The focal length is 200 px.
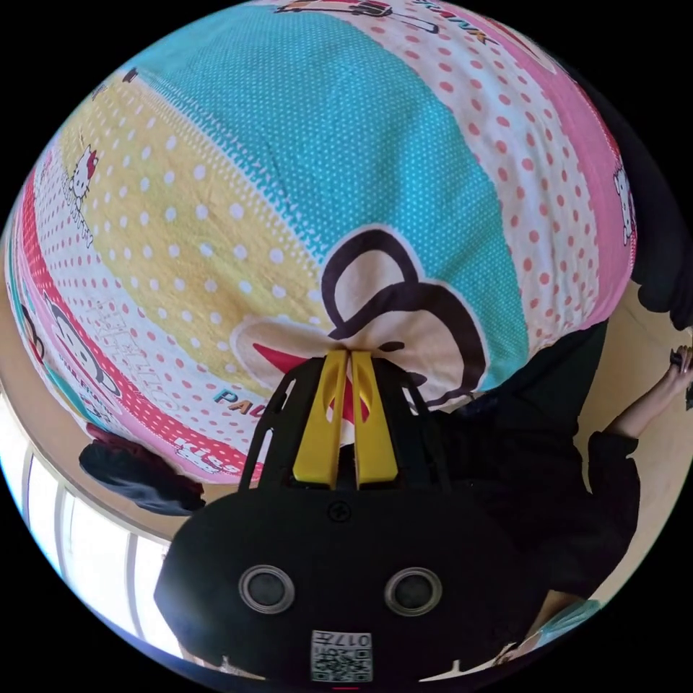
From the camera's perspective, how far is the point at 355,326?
14.8 centimetres

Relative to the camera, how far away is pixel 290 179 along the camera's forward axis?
84 mm

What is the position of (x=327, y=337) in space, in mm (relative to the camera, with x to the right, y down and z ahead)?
(-17, -14, 152)

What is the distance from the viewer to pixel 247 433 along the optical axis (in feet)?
0.762

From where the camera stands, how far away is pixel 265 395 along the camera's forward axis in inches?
7.44

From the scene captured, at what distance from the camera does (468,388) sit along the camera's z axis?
0.637ft

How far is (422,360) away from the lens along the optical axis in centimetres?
17.4

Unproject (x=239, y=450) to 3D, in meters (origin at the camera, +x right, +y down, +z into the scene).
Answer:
(-0.170, 0.145, 0.264)

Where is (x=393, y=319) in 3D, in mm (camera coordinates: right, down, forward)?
(32, -27, 147)

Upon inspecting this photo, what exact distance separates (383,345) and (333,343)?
4.0cm

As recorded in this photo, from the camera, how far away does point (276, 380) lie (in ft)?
0.578

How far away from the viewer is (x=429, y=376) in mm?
185

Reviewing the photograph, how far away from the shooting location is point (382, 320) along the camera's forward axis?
147mm
